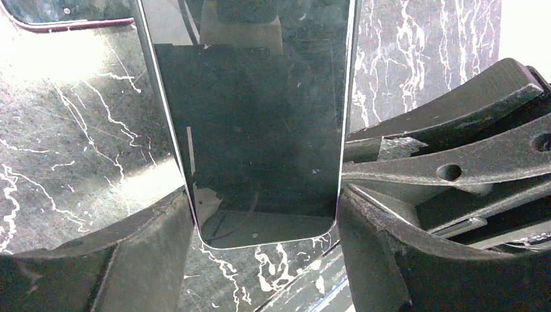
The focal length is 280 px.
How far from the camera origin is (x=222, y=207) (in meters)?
0.128

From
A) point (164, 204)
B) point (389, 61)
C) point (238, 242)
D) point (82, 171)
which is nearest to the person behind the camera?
point (164, 204)

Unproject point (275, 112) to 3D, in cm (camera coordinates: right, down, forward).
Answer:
(0.2, -1.8, 10.8)

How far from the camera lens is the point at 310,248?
0.334 metres

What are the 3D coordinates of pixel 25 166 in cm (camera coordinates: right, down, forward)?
(-15.3, 0.5, 17.3)

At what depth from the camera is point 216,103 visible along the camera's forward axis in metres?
0.103

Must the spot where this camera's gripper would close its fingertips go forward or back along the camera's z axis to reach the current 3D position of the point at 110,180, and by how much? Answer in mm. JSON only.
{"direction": "forward", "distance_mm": 52}

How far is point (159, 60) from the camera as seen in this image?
0.093 metres

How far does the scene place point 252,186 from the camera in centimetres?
12.4

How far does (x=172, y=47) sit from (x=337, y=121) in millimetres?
66

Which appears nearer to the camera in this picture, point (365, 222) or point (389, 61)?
point (365, 222)

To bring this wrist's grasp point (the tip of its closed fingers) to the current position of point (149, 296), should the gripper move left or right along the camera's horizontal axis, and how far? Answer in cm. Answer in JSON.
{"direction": "left", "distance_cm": 3.7}

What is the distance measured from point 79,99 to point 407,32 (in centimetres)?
34.5

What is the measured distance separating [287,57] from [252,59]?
1.2 centimetres

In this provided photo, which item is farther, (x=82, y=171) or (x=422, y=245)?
(x=82, y=171)

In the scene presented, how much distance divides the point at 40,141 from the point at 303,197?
0.168 meters

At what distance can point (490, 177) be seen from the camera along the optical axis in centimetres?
11.1

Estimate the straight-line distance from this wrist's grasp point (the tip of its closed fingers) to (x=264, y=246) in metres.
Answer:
0.163

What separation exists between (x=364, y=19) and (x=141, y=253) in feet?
0.998

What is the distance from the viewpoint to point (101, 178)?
0.648 feet

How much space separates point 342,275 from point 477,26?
41.8cm

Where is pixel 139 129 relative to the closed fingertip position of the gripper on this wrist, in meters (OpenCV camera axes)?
(-0.093, -0.039, 0.054)

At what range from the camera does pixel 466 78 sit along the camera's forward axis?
1.427ft

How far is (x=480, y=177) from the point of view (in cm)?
11.3

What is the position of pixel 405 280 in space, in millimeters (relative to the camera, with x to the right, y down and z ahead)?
(35, 32, 73)

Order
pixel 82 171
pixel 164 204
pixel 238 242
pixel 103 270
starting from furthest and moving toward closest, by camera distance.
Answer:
1. pixel 82 171
2. pixel 238 242
3. pixel 164 204
4. pixel 103 270
